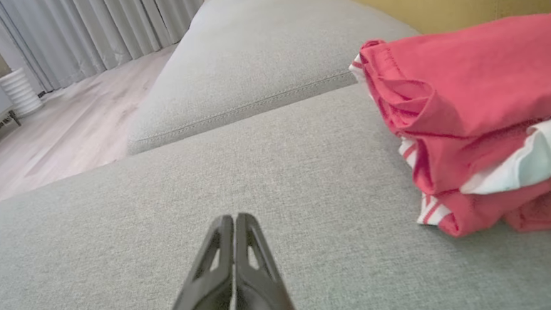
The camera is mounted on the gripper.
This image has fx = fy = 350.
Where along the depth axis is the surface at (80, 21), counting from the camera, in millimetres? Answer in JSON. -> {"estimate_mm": 3357}
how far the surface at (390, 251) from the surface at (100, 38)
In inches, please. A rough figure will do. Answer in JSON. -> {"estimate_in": 154}
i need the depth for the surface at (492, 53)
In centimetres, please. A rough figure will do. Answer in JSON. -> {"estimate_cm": 22}
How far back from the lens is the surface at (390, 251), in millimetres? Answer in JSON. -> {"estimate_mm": 189}
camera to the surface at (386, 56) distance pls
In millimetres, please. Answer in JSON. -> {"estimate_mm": 242}
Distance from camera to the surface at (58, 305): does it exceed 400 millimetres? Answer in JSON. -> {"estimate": false}
